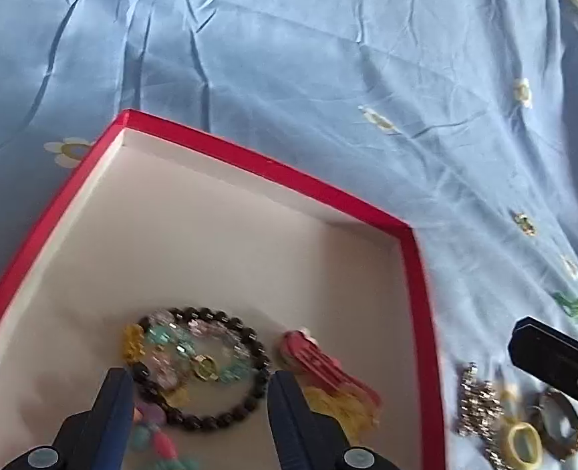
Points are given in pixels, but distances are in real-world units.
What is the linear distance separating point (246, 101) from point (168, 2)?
5.93 inches

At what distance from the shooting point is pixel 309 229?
273mm

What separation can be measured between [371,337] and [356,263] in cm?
5.5

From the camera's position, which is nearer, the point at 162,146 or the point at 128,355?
the point at 128,355

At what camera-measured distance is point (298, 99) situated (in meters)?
0.380

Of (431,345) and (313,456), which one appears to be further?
(431,345)

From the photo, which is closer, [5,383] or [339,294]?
[5,383]

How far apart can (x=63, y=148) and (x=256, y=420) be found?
0.198 metres

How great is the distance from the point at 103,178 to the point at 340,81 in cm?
31.1

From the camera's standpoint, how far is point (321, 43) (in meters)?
0.441

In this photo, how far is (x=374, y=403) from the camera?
18.1 cm

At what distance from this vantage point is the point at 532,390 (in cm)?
27.6

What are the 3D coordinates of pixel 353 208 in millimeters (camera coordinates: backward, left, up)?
(-282, -44, 19)

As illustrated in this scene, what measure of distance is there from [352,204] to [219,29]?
24.6 centimetres

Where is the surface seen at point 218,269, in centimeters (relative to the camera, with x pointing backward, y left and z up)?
(-21.6, 3.7, -1.8)

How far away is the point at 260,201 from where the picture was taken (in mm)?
270

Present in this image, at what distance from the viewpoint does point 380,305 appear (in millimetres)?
256

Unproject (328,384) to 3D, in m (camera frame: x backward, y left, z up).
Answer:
(-0.189, -0.021, -0.070)

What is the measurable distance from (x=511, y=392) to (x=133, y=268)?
27.9cm

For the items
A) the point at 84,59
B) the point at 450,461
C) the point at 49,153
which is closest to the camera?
the point at 450,461

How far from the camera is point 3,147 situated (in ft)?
0.671

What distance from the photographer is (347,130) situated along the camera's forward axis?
37.8 cm

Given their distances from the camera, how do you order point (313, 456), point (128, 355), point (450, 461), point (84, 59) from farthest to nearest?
point (84, 59) → point (450, 461) → point (128, 355) → point (313, 456)
